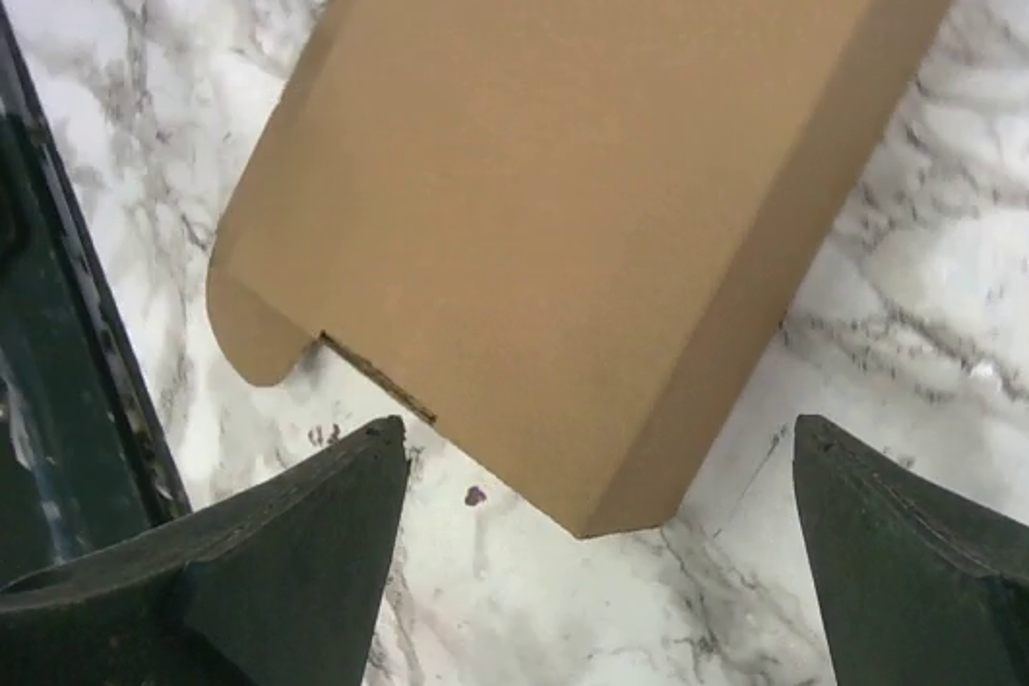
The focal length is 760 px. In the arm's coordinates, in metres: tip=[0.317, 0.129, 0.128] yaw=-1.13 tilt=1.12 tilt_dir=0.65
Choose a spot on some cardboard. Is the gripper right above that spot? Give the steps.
Cardboard: at (574, 126)
Where the gripper would land: (749, 459)
Gap right in the image: about -0.032 m
Gap up in the image: about 0.096 m
Image right, in the arm's axes = (cos(yaw), sin(yaw)) = (cos(-1.13), sin(-1.13)) = (0.427, -0.904)
Image up, in the arm's axes = (-sin(yaw), cos(yaw)) = (0.904, 0.427)
Move = gap right * image right + gap up * image up = -0.032 * (0.427, -0.904) + 0.096 * (0.904, 0.427) = (0.073, 0.070) m
Goal = tip + move = (0.317, 0.129) + (0.073, 0.070) = (0.390, 0.199) m
Distance to move = sqrt(0.073^2 + 0.070^2) = 0.101 m
Lined up (within 0.02 m)? 0.101 >= 0.02, so no
